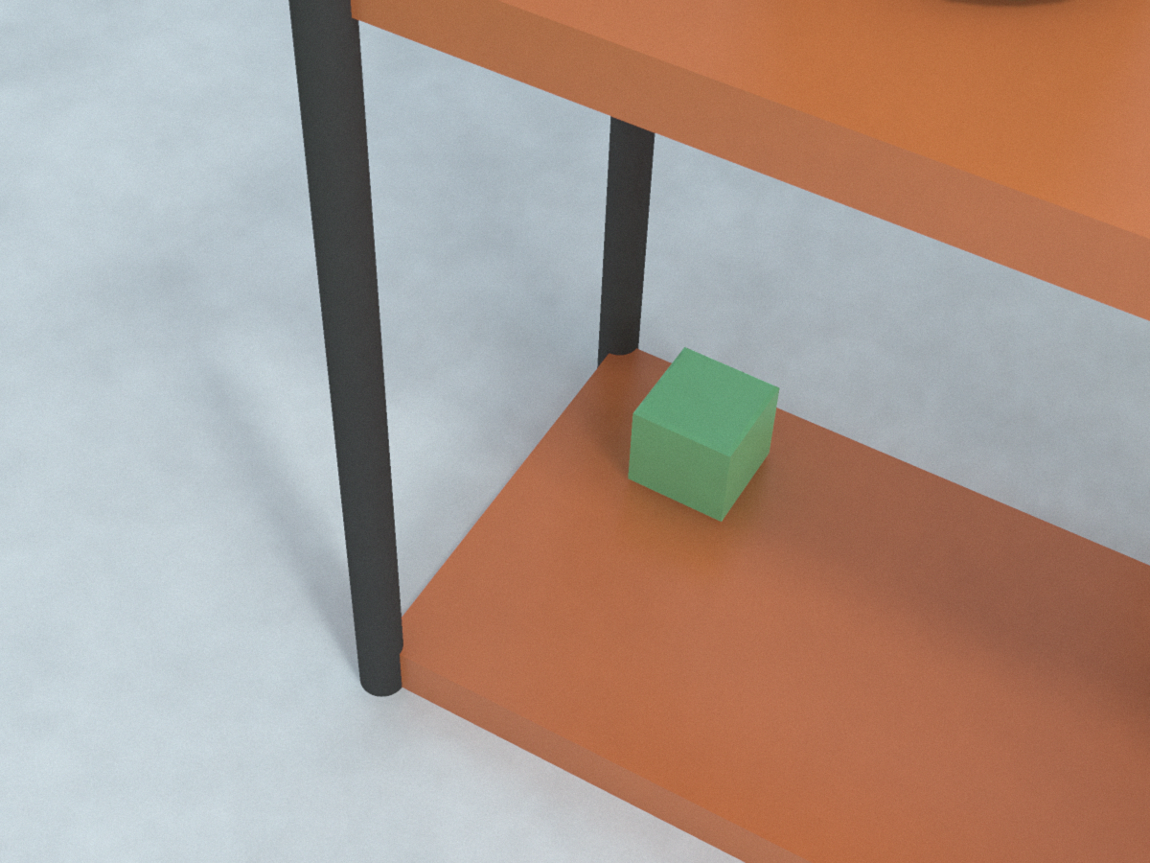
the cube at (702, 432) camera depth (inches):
23
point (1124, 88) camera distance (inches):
14
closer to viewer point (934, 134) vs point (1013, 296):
point (934, 134)
